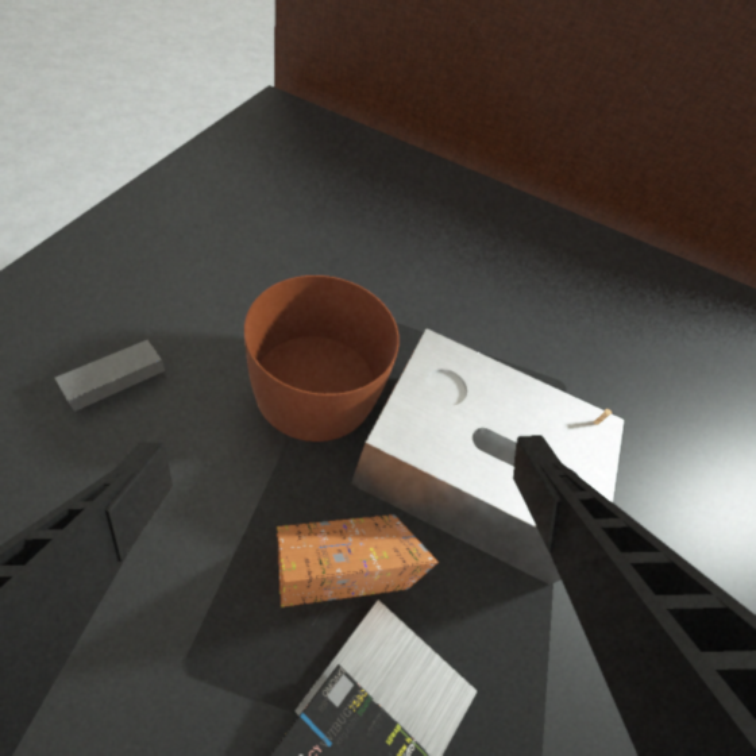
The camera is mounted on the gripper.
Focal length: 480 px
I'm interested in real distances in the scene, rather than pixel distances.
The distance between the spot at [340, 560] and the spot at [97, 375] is 10.2 inches.
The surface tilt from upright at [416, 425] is 90°.
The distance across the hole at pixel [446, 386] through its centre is 1.4 inches.
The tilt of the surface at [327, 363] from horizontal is 0°.
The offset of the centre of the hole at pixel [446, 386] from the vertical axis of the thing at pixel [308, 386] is 4.2 inches.
